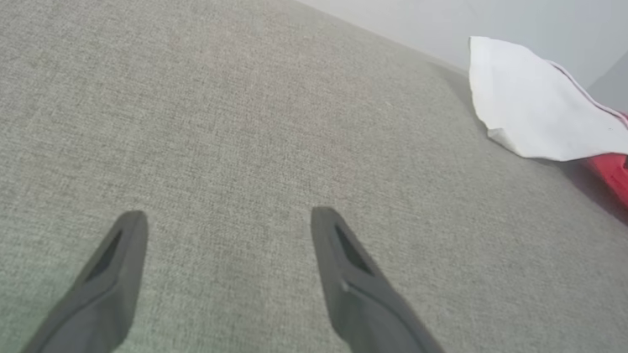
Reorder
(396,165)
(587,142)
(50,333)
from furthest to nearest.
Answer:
1. (587,142)
2. (396,165)
3. (50,333)

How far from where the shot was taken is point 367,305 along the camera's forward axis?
0.256 feet

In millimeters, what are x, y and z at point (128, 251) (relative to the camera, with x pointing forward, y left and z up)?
(82, 39, -16)

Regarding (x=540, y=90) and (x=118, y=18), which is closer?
(x=118, y=18)

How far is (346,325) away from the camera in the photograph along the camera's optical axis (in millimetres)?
83

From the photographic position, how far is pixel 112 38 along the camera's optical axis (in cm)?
19.5

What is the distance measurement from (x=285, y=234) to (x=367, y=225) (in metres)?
0.041

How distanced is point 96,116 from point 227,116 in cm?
6.1

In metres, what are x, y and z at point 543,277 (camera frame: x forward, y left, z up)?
(0.222, -0.108, -0.048)

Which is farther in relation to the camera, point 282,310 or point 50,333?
point 282,310

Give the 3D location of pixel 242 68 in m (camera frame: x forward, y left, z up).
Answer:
(0.227, 0.040, 0.061)

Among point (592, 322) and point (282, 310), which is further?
point (592, 322)

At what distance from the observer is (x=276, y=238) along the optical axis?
6.40 inches

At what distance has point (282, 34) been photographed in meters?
0.280

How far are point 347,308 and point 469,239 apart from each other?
0.148 meters

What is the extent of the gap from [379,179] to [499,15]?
19.60 inches

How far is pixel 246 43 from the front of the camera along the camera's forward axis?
0.818 ft

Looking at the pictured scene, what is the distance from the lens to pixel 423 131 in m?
0.266

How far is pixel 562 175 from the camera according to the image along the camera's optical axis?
309 mm

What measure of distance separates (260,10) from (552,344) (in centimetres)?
25.8

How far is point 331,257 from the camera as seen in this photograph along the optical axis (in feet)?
0.290

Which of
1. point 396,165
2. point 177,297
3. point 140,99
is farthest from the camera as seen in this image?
point 396,165

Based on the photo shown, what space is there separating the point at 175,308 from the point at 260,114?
108mm
